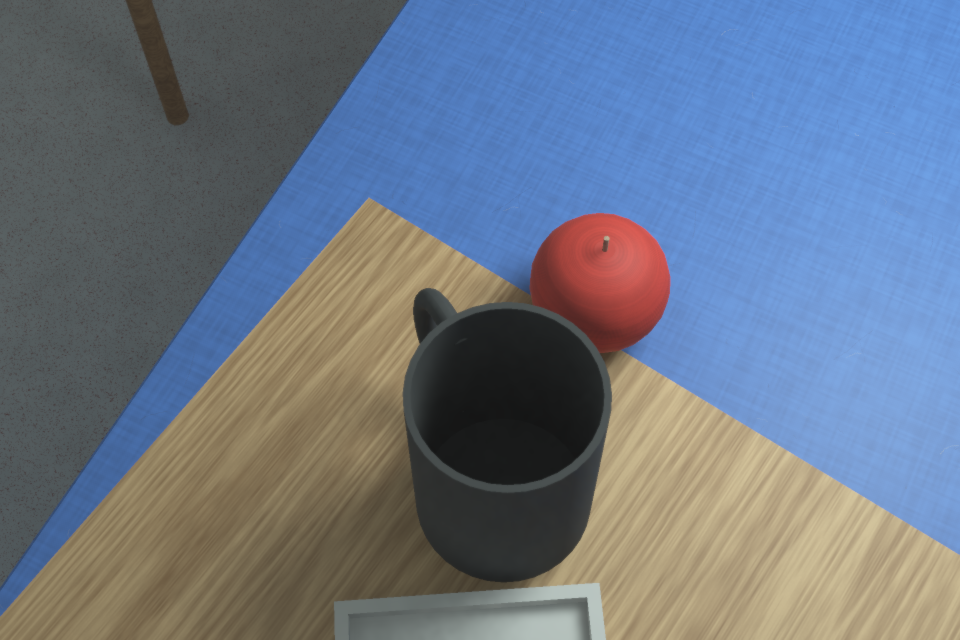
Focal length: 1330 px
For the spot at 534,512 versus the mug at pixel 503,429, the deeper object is the mug at pixel 503,429.
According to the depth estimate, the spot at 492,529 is 540 millimetres from the camera.
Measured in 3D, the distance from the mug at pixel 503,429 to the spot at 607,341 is 65 millimetres.
